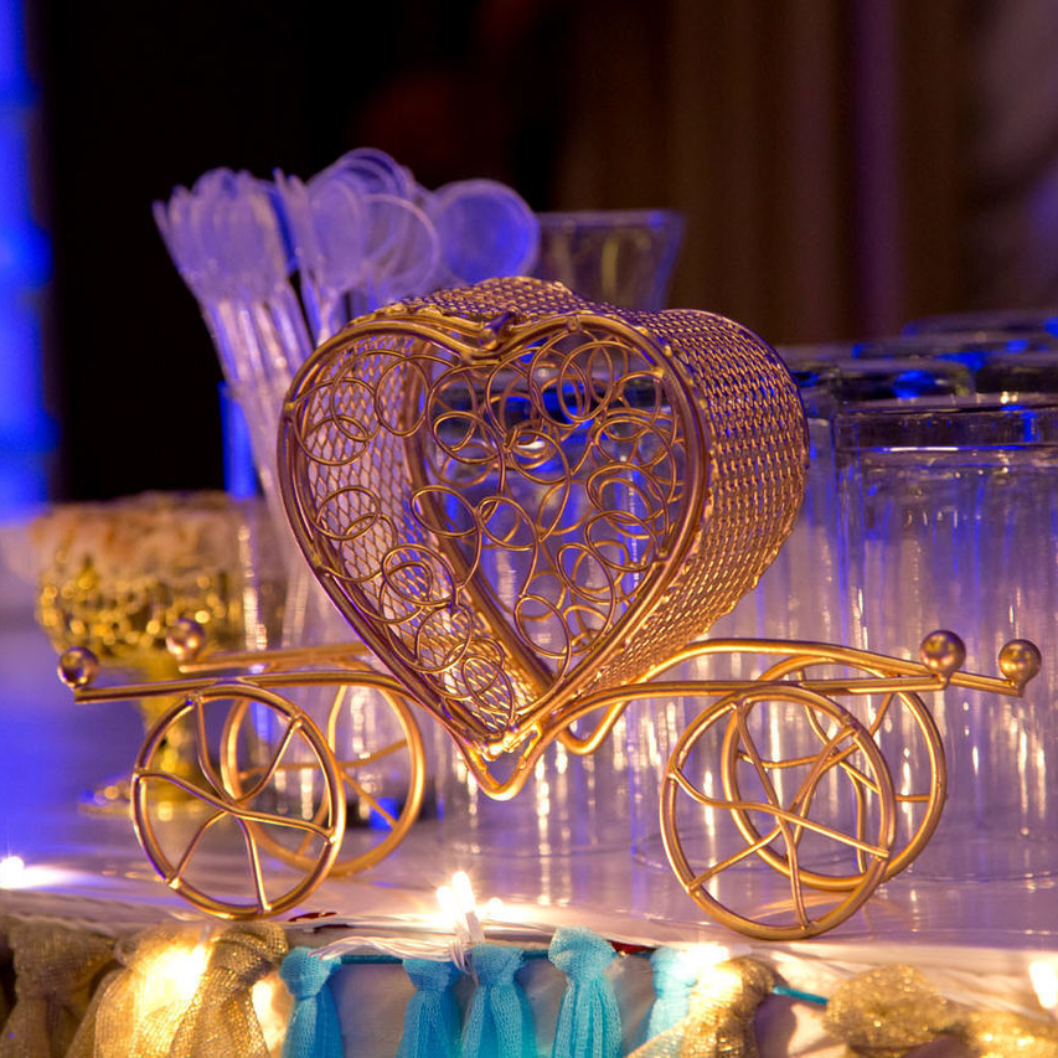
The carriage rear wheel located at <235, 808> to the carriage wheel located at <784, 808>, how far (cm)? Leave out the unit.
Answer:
14.1
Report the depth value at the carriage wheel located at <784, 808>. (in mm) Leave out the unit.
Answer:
620
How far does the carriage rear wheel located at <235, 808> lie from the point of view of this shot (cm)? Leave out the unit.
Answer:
62.9
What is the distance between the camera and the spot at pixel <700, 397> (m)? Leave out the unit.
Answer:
0.563
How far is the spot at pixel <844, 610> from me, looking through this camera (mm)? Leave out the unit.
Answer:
635
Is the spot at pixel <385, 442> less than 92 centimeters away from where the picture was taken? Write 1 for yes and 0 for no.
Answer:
1
